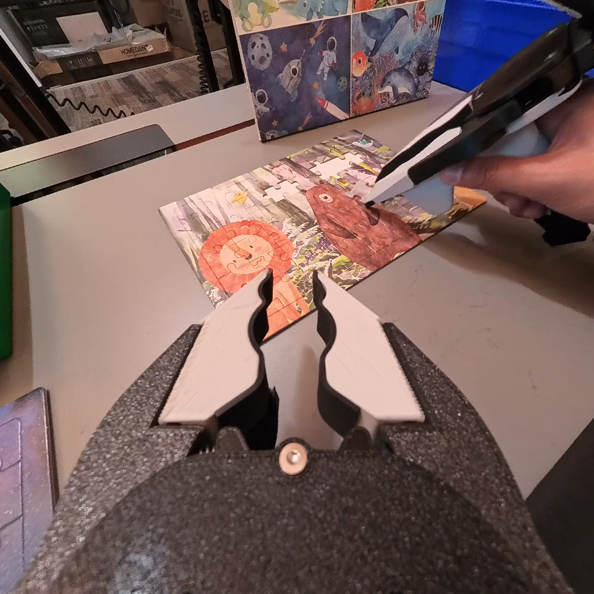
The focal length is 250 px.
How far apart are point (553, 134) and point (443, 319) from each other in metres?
0.15

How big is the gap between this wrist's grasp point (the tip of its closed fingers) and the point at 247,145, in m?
0.30

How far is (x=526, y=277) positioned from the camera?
0.21 metres

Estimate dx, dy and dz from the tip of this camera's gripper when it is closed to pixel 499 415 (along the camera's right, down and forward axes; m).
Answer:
(0.128, 0.090, 0.005)

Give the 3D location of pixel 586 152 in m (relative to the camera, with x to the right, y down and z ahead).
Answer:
(0.180, -0.090, 0.154)

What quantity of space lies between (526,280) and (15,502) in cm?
38.6

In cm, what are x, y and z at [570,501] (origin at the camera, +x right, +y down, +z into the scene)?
(13.6, 10.2, 12.4)

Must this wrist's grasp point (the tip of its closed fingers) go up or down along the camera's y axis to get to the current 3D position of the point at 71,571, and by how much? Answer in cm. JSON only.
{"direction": "down", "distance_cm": 5.6}

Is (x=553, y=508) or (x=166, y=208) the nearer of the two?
(x=553, y=508)

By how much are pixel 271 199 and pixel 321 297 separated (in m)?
0.21

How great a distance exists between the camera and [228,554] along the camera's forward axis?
0.04 meters

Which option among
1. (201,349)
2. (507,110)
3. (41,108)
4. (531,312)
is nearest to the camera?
(201,349)

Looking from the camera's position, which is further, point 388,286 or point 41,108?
point 41,108

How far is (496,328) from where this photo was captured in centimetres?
19.0

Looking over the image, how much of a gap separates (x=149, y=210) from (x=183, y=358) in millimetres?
280

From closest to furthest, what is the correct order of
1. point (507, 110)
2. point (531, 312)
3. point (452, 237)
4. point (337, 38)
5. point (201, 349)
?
1. point (201, 349)
2. point (507, 110)
3. point (531, 312)
4. point (452, 237)
5. point (337, 38)

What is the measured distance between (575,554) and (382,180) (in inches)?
10.31

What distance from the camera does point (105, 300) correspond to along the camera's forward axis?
223mm

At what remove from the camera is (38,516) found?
13.9cm

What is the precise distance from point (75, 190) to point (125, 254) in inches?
6.36

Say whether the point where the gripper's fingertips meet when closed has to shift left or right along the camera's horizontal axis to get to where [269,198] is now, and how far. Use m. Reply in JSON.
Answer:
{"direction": "left", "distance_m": 0.032}

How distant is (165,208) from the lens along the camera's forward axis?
29.1cm

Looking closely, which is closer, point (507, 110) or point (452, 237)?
point (507, 110)

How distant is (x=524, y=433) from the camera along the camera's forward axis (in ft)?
0.50

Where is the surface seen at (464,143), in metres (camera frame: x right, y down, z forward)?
(0.112, -0.102, 0.166)

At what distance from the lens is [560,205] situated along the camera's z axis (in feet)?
0.57

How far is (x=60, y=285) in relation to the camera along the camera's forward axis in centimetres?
23.6
